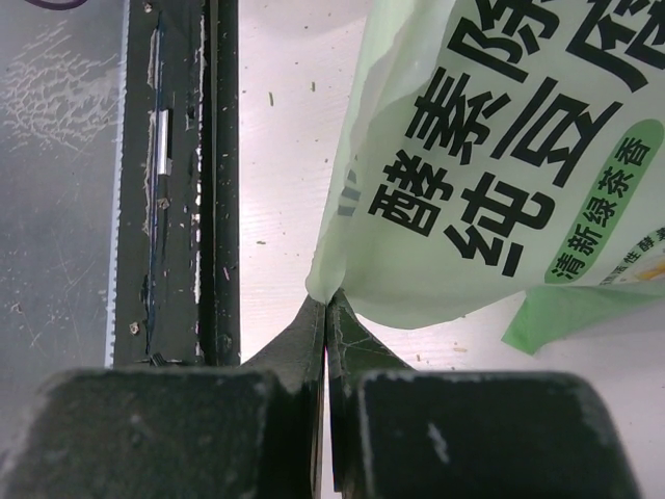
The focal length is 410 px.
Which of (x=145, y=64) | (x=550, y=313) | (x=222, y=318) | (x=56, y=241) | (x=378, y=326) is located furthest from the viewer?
(x=56, y=241)

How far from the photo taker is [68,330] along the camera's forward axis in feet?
1.46

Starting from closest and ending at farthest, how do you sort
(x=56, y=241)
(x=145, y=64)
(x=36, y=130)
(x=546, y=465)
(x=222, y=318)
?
(x=546, y=465), (x=222, y=318), (x=145, y=64), (x=56, y=241), (x=36, y=130)

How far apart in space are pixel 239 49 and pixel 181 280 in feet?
0.74

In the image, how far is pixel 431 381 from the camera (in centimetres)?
3.4

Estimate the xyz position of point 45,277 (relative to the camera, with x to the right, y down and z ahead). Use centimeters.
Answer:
(-34.2, 3.1, 47.8)

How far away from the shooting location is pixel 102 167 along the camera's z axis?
1.484 feet

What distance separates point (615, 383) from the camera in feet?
0.70

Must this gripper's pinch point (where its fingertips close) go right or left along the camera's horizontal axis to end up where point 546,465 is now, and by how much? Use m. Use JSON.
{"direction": "right", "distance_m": 0.018}

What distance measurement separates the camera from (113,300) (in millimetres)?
413

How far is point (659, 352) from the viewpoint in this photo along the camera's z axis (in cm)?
20.8

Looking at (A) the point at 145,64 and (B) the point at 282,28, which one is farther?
(A) the point at 145,64

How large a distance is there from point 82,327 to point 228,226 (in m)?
0.21

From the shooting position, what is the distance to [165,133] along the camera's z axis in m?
0.41

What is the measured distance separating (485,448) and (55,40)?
2.322ft

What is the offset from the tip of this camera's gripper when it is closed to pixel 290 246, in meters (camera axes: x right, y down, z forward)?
(-0.032, -0.020, 0.175)

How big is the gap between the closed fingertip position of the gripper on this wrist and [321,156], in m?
0.20

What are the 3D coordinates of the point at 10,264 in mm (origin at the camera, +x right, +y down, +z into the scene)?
(-415, 18, 518)

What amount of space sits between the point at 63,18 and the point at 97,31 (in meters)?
0.09

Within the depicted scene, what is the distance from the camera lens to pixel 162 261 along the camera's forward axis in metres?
0.39

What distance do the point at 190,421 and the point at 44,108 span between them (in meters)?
0.66

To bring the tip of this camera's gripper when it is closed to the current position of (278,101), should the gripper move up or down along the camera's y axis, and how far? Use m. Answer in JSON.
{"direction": "up", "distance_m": 0.146}

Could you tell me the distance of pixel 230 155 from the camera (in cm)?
37.4

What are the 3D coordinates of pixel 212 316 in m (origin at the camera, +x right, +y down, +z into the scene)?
(-0.107, 0.059, 0.363)

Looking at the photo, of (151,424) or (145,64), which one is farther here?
(145,64)

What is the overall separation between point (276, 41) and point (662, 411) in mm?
380

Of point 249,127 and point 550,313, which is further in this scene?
point 249,127
